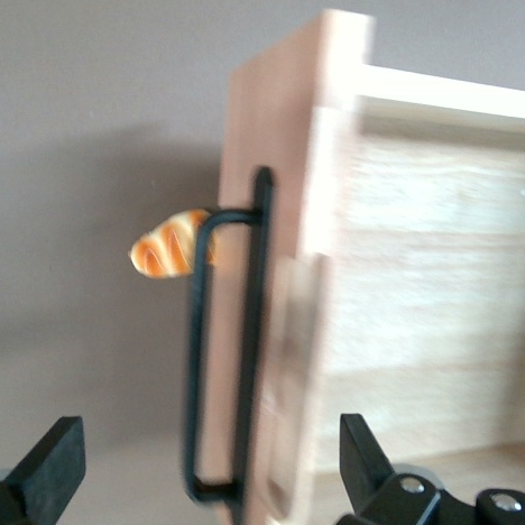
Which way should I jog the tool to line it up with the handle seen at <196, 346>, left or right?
Left.

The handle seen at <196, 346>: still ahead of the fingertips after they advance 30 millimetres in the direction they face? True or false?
True.

